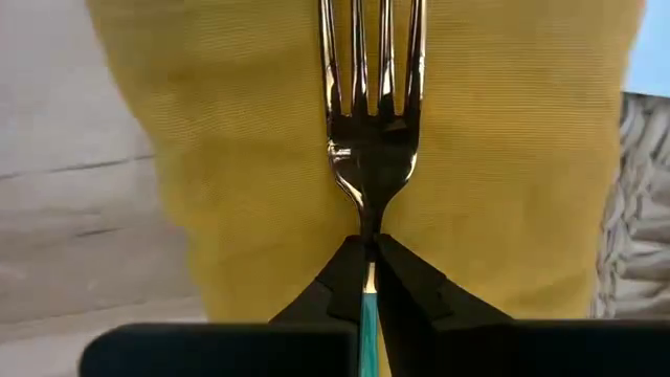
What is the depth value of the spot at pixel <289, 282>, in inches? Round it. Return JSON. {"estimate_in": 4}
Find the green-handled gold fork. Give the pixel, then the depth in inches. Return JSON. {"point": [369, 126], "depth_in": 4}
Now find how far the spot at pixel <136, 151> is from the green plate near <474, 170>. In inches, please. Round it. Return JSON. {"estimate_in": null}
For this image, determine the depth of the spot at pixel <631, 129>. In inches, please. Round it. Return JSON. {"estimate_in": 4}
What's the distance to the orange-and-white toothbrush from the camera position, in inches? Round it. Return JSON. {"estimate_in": null}
